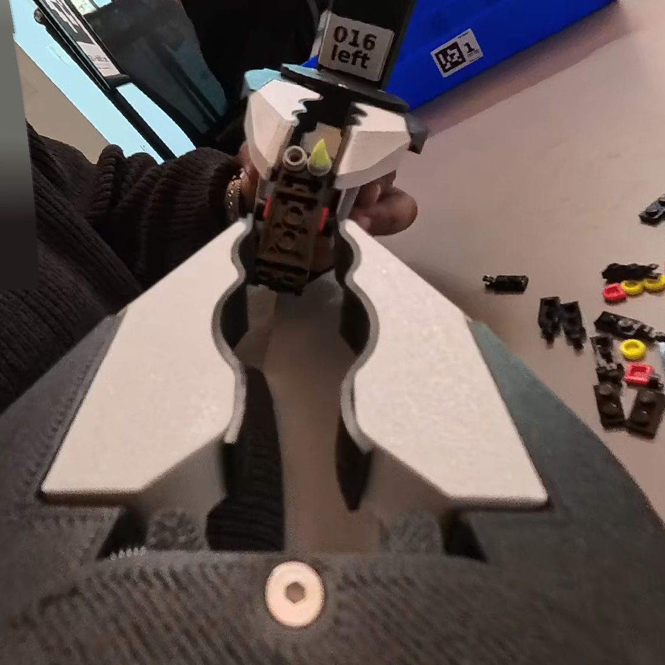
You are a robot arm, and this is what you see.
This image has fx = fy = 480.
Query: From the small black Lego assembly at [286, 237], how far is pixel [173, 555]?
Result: A string stretched from the small black Lego assembly at [286, 237] to pixel [173, 555] would measure 10.0 centimeters.
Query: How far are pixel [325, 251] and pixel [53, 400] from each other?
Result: The direct distance between pixel [325, 251] and pixel [53, 400] works out to 10.8 centimeters.
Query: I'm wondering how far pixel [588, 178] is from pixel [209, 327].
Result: From pixel [209, 327] to pixel [588, 178] it is 26.5 centimeters.
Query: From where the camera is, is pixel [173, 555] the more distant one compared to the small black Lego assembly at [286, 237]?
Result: nope
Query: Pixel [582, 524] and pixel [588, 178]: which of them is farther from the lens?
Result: Comparing pixel [588, 178] and pixel [582, 524], the more distant object is pixel [588, 178].
